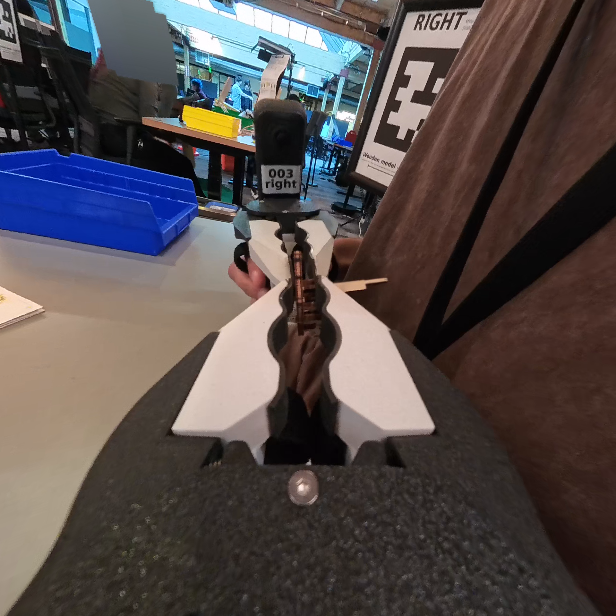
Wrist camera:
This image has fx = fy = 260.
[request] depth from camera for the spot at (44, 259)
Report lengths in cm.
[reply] 40.5 cm.
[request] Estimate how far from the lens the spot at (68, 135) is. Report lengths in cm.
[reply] 263.0 cm.
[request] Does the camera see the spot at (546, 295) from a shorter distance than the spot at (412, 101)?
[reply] Yes.
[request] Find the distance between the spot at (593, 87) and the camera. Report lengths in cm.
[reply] 11.9 cm.
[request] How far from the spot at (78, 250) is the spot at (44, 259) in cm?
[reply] 4.9 cm.
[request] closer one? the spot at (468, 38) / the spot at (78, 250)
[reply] The spot at (468, 38).
